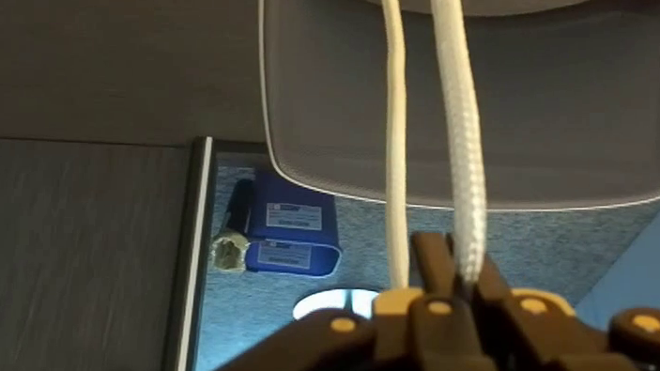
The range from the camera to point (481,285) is 14.1 cm.
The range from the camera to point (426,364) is 10.3 cm.
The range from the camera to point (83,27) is 216.3 cm.
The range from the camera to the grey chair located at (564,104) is 82.9 cm.
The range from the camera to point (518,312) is 12.7 cm.
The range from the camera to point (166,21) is 215.2 cm.
